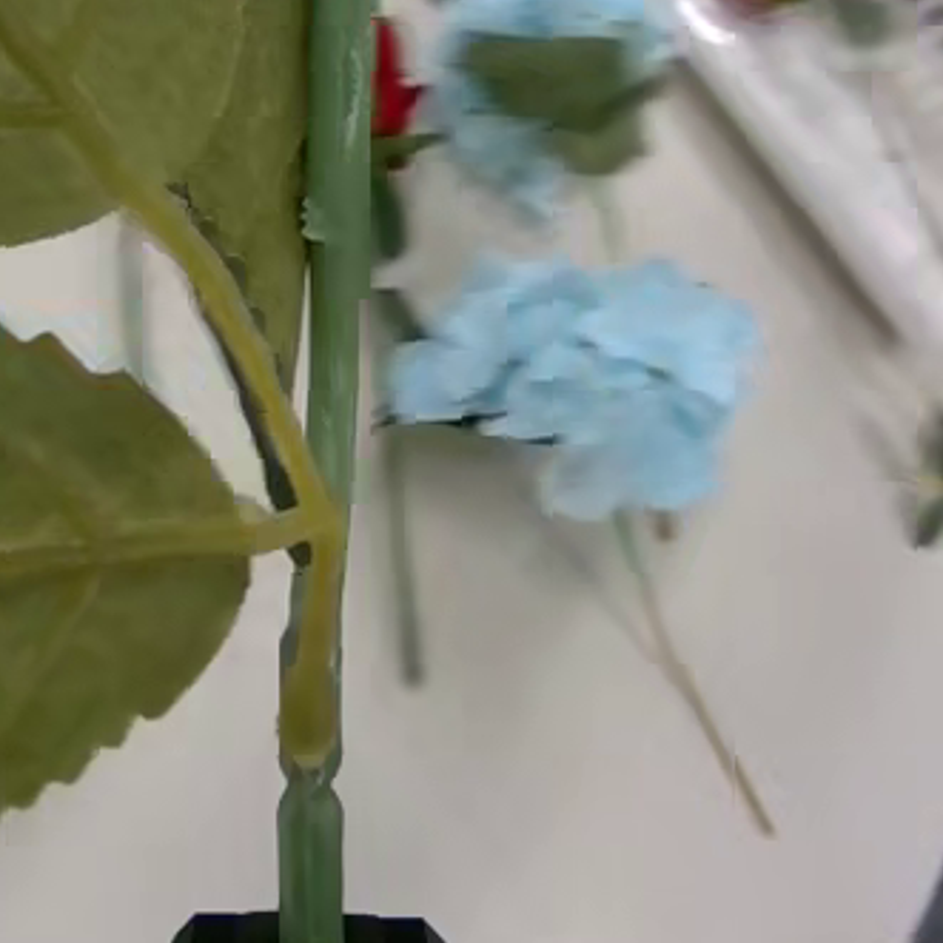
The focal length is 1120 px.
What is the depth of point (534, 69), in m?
0.53
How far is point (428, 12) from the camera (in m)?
0.66
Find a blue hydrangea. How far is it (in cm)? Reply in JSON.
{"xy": [636, 386], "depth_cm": 44.9}
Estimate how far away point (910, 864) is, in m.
0.55
